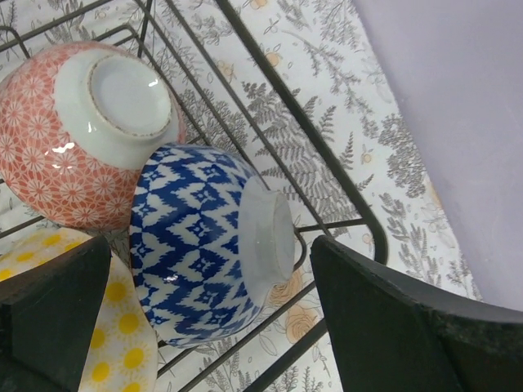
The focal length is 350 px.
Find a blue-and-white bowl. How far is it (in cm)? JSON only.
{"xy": [212, 238], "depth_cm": 15.2}
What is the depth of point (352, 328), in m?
0.106
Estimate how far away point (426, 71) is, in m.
0.307
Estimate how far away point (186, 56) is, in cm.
29.8
